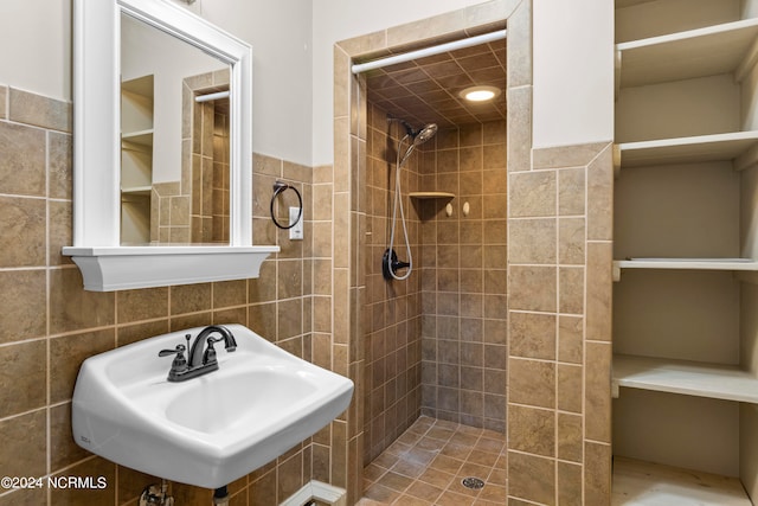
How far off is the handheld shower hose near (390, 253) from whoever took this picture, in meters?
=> 2.257 m
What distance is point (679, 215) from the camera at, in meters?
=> 1.431 m
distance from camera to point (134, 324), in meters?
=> 1.146 m
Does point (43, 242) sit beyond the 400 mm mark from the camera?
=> yes
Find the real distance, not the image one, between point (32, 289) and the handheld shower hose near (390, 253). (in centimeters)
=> 147.3 cm
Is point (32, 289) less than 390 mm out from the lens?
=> no
